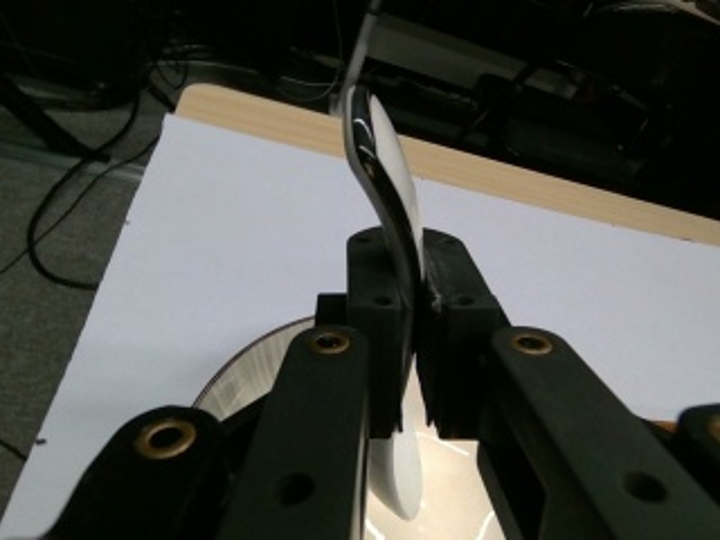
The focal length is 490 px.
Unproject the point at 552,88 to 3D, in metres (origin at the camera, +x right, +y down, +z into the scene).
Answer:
(0.625, -0.588, 1.569)

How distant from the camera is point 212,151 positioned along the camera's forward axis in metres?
0.33

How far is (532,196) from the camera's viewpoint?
474 millimetres

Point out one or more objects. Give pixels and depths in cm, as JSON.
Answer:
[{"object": "white spoon", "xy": [383, 190], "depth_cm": 8.7}]

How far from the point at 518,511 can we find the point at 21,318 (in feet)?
3.47

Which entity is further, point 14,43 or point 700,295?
point 14,43

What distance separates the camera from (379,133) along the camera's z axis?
8.8cm

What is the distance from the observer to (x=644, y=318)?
359 millimetres

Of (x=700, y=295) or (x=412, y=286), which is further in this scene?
(x=700, y=295)

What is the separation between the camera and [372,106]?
3.52 inches

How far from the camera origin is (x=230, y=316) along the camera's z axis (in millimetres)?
247

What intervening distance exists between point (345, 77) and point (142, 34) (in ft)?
2.05

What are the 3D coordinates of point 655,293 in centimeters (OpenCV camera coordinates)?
(24.0, 1.9, 39.0)

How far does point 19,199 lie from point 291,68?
43.57 inches

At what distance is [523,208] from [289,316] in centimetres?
24.6

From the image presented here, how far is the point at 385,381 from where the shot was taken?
8.6 centimetres

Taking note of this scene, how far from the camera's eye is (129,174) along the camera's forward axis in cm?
124.2

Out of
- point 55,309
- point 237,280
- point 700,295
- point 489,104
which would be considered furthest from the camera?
point 489,104
